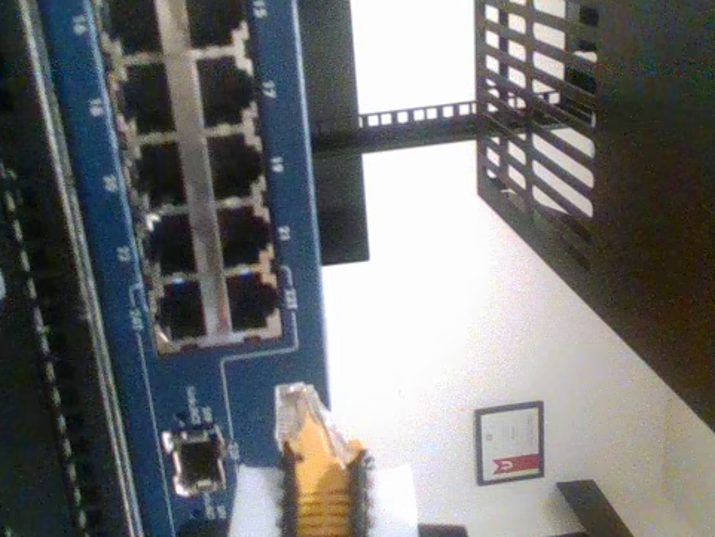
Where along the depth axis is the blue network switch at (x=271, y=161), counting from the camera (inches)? 6.8
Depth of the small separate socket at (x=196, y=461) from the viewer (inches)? 7.6
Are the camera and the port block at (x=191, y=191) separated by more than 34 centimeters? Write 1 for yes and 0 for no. 0
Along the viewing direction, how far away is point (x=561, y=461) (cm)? 414.9
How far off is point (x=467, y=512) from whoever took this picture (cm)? 416.3
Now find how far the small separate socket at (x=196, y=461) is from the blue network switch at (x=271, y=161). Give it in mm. 68
